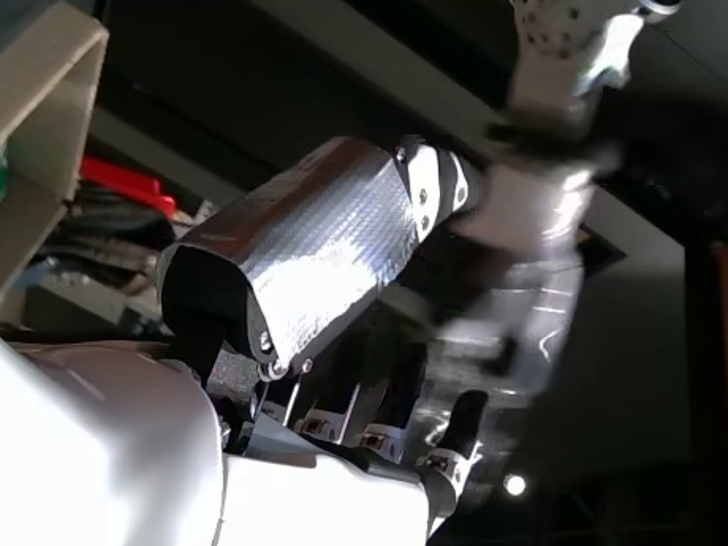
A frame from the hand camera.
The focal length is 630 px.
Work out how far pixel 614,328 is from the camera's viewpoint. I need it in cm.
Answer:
265 centimeters.
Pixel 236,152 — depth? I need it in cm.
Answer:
273 centimeters.
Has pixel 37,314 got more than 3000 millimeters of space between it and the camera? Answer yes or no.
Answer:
Yes.
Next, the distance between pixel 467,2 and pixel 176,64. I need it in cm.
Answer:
118 centimeters.
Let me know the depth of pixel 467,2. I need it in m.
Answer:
2.17 meters.
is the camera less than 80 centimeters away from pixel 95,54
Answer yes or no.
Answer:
Yes.
